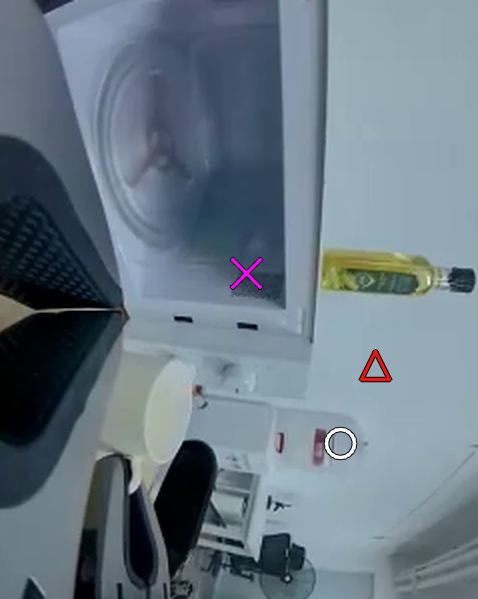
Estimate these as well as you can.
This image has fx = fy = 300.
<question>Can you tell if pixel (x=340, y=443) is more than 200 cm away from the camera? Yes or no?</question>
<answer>No</answer>
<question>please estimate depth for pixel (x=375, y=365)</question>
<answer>123.4 cm</answer>
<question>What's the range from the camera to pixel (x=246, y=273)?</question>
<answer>35.9 cm</answer>
